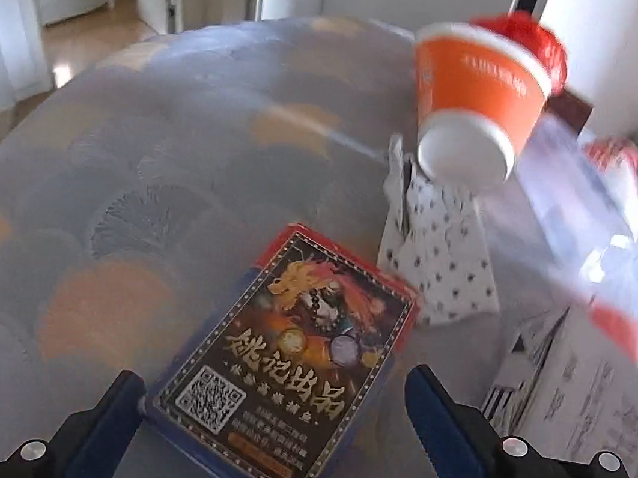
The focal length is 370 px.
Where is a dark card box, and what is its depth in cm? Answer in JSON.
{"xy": [283, 358], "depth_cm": 11.5}
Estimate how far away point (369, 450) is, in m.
0.12
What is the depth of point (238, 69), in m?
0.25
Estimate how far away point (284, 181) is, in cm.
18.6
